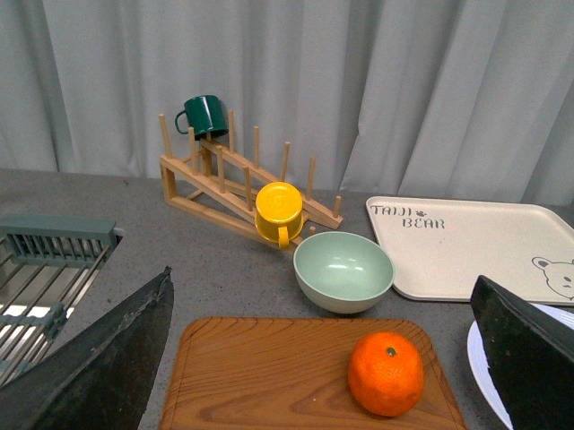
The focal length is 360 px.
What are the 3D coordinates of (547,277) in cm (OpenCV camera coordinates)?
(42.2, 9.2, 57.3)

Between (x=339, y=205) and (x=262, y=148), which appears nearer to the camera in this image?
(x=339, y=205)

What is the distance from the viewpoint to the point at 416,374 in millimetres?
334

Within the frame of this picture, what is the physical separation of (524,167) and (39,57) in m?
0.971

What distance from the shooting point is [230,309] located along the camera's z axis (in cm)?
47.7

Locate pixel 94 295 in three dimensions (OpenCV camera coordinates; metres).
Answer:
(-0.264, 0.103, 0.489)

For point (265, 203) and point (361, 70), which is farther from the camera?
point (361, 70)

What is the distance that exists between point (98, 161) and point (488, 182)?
0.826 m

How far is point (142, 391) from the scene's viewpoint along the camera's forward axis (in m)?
0.083

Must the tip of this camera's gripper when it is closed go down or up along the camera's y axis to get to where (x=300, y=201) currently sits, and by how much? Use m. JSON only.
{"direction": "up", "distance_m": 0.046}

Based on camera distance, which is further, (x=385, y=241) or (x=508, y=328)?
(x=385, y=241)

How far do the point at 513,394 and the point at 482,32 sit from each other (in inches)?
26.34

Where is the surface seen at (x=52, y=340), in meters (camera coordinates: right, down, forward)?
(-0.298, 0.154, 0.451)

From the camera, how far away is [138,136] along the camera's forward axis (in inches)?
28.97

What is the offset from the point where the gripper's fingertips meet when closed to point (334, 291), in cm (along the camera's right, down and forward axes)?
(5.8, 8.2, 40.4)

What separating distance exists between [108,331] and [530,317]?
91mm

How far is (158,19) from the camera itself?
0.608 metres

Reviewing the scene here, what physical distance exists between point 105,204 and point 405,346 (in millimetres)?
588

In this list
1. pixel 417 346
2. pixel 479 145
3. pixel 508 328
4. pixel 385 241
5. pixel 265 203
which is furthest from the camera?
pixel 479 145

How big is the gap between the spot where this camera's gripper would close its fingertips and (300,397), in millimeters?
316

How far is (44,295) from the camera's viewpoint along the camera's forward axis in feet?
1.776

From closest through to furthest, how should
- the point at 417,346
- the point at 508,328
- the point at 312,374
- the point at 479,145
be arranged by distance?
the point at 508,328, the point at 312,374, the point at 417,346, the point at 479,145

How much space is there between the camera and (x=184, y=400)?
35.9 cm

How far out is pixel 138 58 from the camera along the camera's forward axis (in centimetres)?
64.8

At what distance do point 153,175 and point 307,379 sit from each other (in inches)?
22.21

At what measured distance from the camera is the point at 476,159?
2.381ft

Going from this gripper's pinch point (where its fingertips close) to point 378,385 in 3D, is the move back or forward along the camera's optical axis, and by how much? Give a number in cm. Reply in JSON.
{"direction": "forward", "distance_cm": 22.8}
